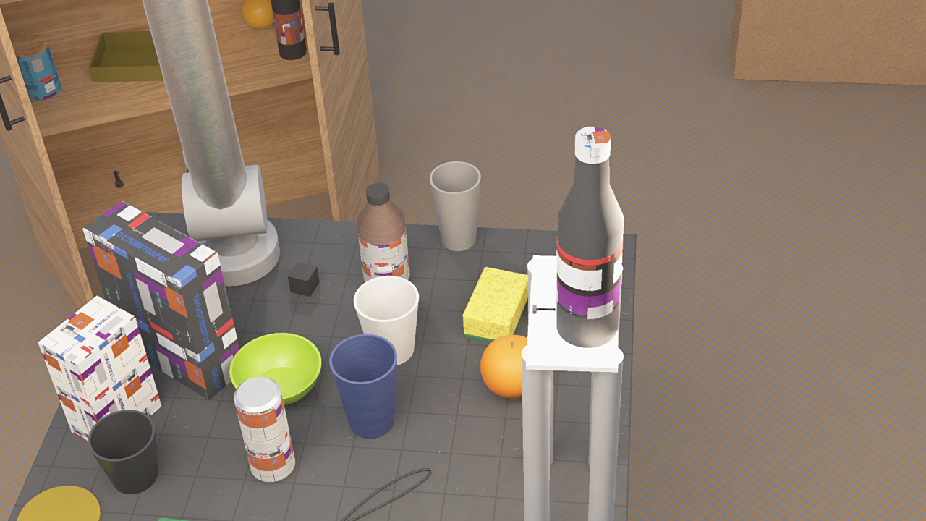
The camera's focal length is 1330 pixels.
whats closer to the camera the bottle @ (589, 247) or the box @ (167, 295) The bottle
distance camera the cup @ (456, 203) ~1.78 metres
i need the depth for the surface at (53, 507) ~1.55 metres
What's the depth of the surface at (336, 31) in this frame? ~2.42 metres
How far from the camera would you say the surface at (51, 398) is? ~2.65 metres
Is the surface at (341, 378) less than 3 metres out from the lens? Yes
